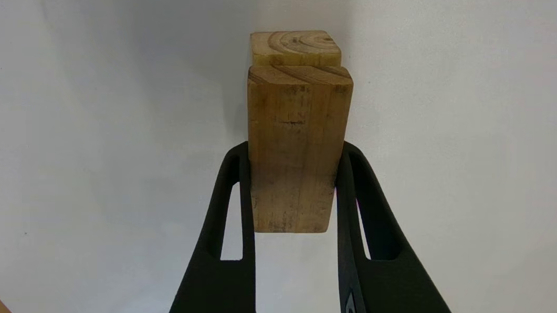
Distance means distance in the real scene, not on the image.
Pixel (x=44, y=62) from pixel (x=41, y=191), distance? approx. 8.3 cm
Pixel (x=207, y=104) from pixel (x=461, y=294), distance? approx. 27.0 cm
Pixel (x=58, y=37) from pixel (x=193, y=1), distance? approx. 6.9 cm
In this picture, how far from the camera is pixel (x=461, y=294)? approx. 29.8 cm
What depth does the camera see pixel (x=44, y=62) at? approx. 16.4 cm
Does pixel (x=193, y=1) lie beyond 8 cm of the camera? yes
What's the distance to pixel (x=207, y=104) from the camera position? approx. 19.0 cm
